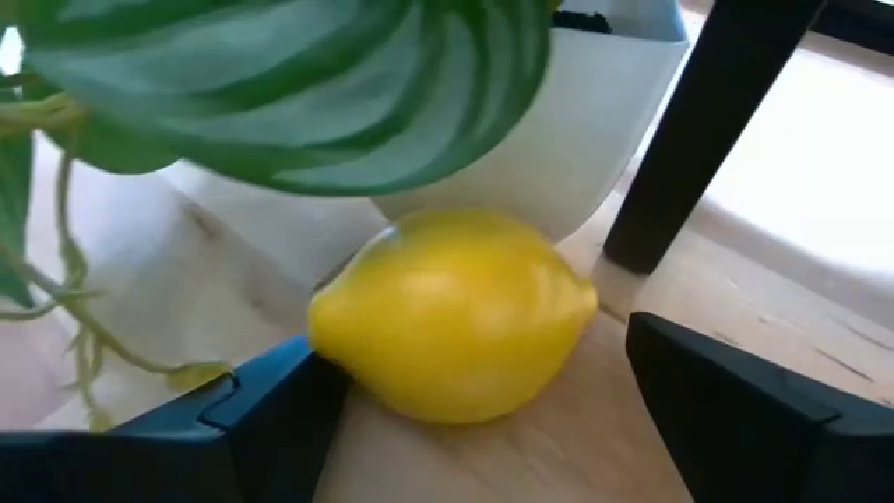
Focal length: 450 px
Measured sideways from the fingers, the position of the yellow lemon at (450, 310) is 11 mm to the left.
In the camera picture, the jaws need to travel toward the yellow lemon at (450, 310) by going up.
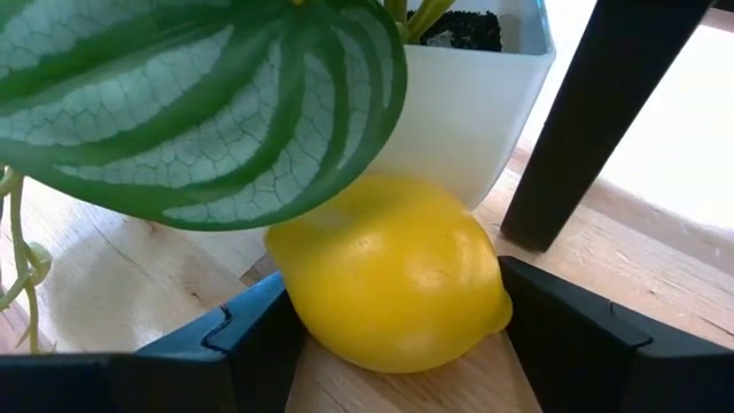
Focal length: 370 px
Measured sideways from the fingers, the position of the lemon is 7 mm to the left.
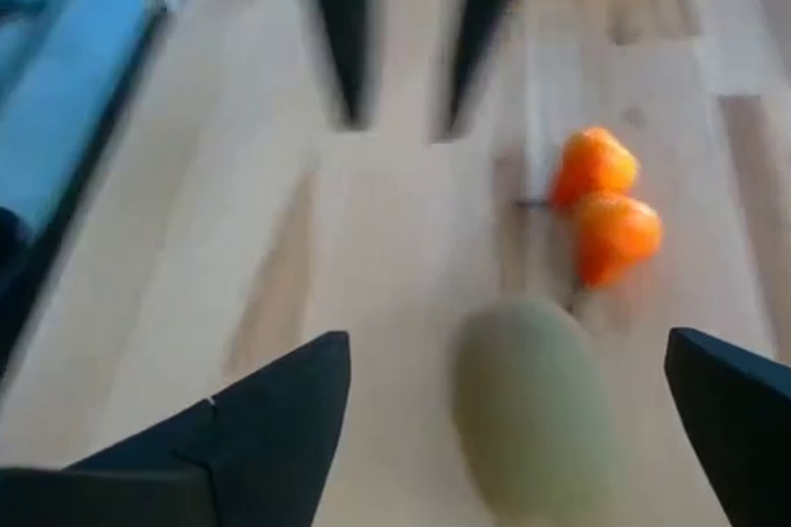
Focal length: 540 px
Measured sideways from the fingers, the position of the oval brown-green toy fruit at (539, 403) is 15 mm to the right.
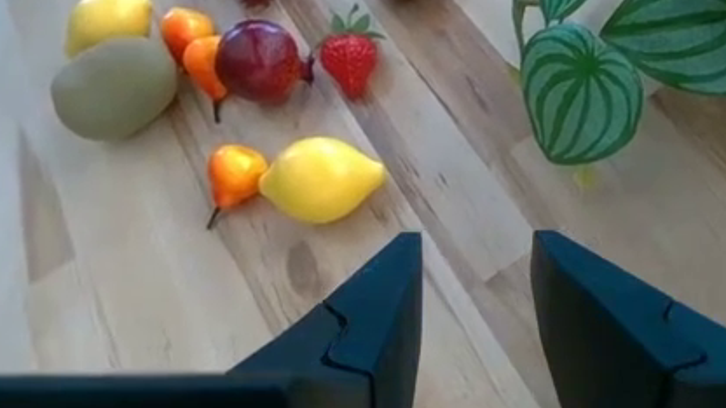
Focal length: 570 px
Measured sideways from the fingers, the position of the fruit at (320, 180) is 66 mm to the left.
